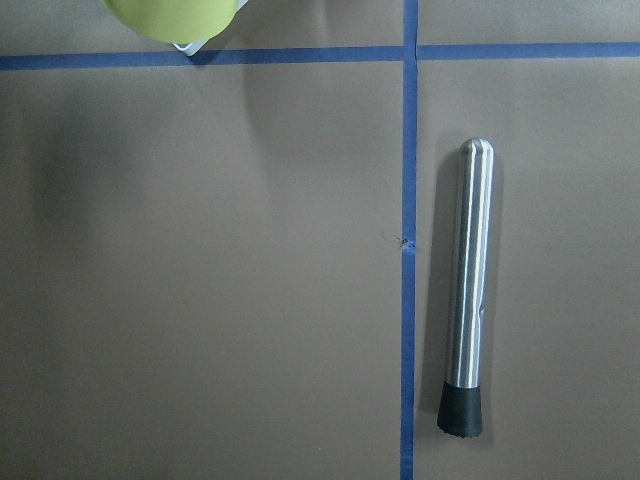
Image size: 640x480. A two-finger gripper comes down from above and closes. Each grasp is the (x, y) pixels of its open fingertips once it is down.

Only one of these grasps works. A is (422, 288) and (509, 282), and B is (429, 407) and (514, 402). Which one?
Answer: A

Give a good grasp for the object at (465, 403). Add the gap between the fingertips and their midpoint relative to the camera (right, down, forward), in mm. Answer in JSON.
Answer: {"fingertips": [[435, 284], [495, 288]], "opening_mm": 43, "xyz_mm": [105, 32, 336]}

